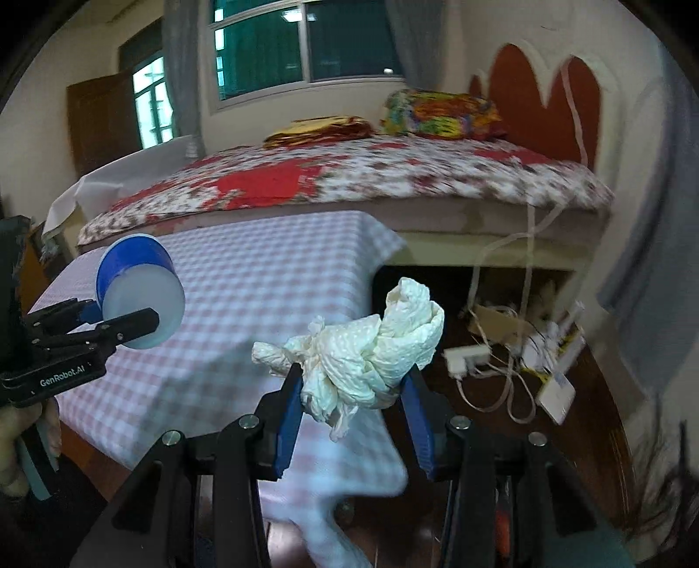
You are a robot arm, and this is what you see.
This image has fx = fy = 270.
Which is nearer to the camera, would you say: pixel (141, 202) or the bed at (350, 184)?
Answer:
Closer: the bed at (350, 184)
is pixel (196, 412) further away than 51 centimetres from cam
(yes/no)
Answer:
No.
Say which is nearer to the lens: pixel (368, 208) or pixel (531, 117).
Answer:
Pretty sure it's pixel (368, 208).
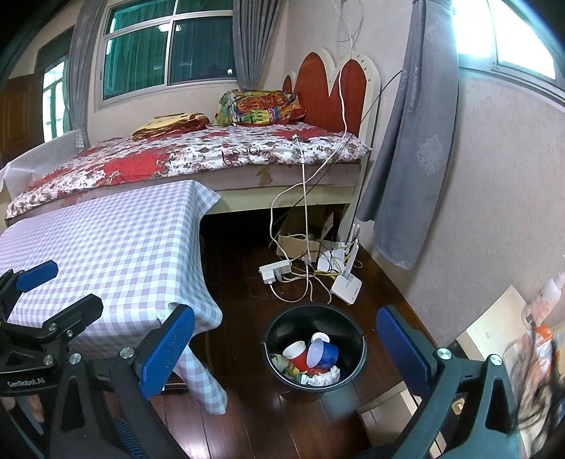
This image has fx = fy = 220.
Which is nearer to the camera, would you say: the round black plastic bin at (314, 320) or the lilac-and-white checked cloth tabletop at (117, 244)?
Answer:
Closer: the lilac-and-white checked cloth tabletop
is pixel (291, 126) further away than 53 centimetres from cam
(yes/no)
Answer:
Yes.
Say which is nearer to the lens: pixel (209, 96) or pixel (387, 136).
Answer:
Pretty sure it's pixel (387, 136).
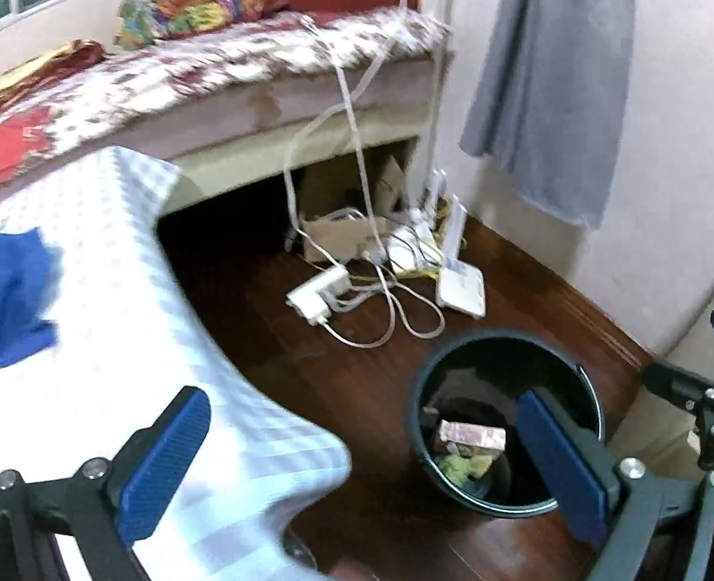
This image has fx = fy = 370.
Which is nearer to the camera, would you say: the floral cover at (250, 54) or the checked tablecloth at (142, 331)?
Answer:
Closer: the checked tablecloth
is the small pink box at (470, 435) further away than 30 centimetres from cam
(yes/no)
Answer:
Yes.
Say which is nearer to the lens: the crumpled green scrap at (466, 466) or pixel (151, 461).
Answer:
Pretty sure it's pixel (151, 461).
